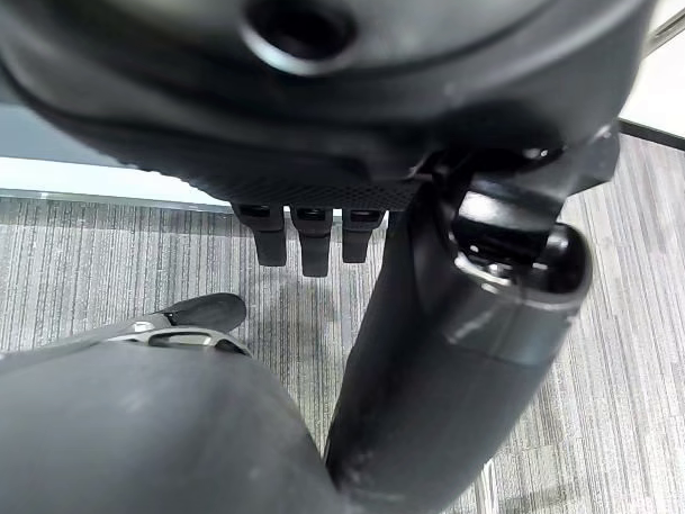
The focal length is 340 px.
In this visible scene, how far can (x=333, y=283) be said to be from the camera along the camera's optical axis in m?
0.606

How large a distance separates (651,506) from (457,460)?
1.038 metres

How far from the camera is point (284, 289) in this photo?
580 mm

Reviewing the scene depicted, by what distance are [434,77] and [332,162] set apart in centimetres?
2.2

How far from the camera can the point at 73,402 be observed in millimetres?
105

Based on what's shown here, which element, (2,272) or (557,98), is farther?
(2,272)

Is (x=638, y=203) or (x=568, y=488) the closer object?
(x=568, y=488)

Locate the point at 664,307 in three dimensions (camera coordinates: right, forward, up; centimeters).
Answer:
(81.9, 83.0, -12.9)

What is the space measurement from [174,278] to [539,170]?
0.568 m

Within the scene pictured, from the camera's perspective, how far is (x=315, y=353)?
0.572 meters

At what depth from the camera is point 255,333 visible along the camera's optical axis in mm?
552

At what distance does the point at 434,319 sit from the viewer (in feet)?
0.184

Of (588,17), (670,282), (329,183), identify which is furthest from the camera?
(670,282)

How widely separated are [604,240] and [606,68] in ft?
3.199

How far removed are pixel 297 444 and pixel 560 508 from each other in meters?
0.805

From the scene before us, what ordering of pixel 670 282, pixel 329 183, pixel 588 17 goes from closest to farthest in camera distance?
pixel 588 17 → pixel 329 183 → pixel 670 282

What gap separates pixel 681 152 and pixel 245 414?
1.412m

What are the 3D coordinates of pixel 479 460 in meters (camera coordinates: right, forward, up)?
(0.030, 0.071, -0.044)

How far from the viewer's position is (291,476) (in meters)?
0.095

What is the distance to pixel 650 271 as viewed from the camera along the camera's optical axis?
2.760 feet

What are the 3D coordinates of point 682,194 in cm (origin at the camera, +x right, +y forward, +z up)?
(98.1, 94.9, 18.2)

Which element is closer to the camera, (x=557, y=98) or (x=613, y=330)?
(x=557, y=98)

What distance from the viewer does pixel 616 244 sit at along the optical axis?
0.821 m
